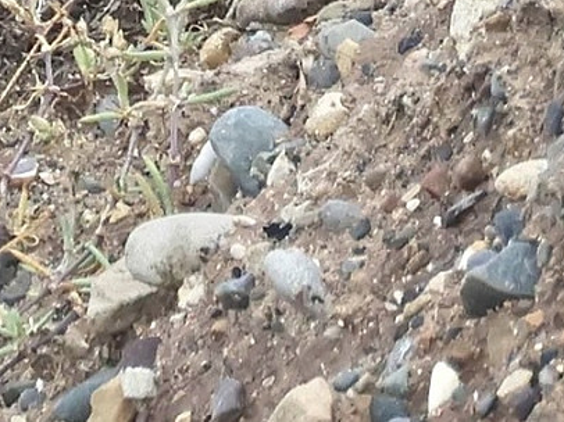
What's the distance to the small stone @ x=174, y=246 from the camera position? 35.1 centimeters.
